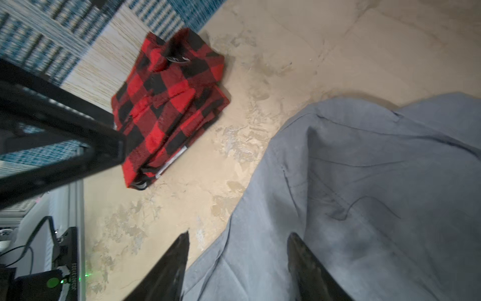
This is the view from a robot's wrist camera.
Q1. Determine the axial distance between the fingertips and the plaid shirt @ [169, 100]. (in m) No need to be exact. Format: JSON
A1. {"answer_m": 0.20}

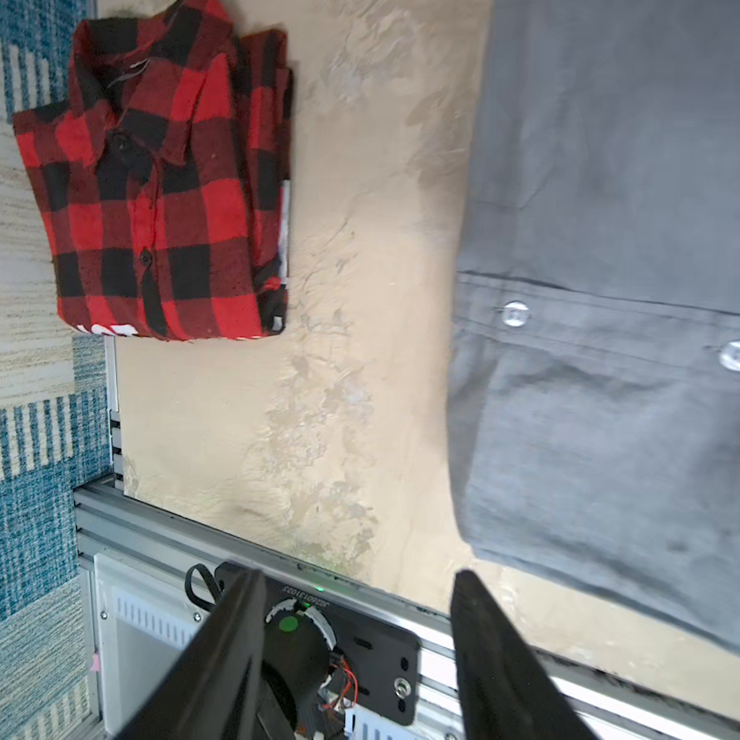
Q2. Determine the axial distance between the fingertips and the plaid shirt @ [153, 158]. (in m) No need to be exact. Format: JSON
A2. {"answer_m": 0.28}

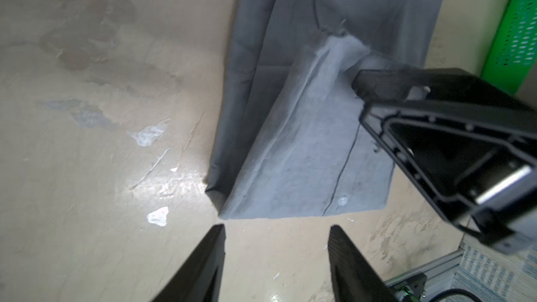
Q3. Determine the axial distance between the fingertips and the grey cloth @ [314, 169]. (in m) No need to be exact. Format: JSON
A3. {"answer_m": 0.08}

